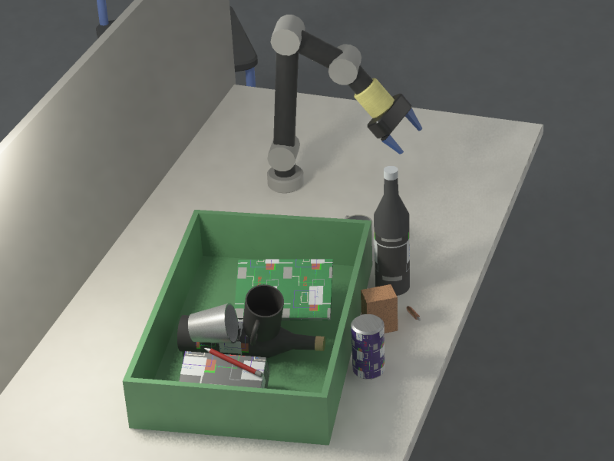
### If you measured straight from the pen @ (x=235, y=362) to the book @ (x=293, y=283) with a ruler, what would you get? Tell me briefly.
0.9 feet

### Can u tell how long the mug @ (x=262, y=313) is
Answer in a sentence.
That's around 0.4 feet.

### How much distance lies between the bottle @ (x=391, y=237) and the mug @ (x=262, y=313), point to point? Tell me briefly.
approx 1.1 feet

